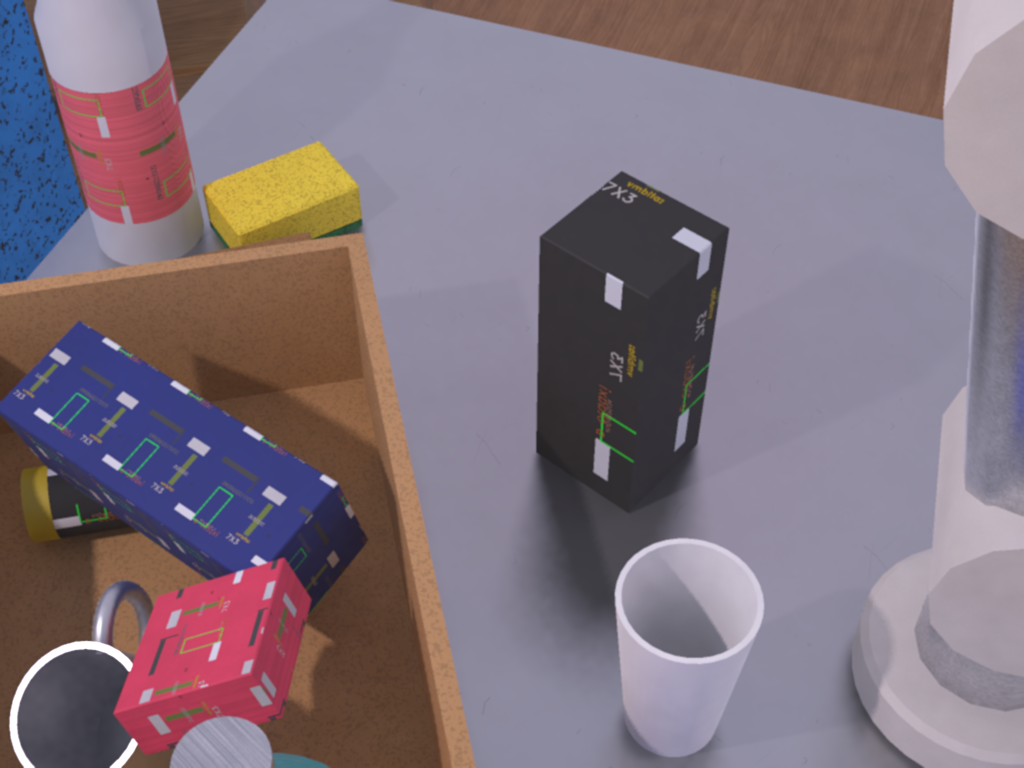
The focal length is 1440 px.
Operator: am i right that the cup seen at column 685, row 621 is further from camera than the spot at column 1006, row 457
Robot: yes
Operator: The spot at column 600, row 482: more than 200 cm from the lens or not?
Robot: no
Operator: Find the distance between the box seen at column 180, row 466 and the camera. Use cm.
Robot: About 74.7 cm from the camera.
